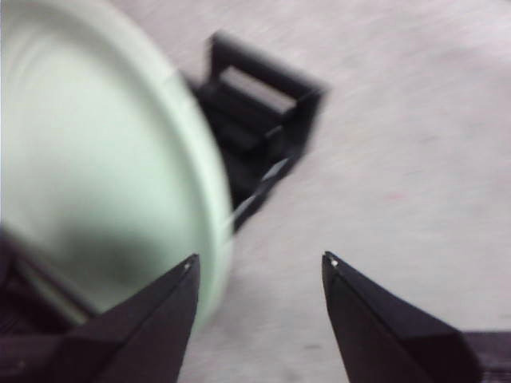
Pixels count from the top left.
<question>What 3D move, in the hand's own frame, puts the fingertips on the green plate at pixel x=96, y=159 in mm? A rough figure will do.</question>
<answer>92 millimeters left / 18 millimeters up / 81 millimeters forward.</answer>
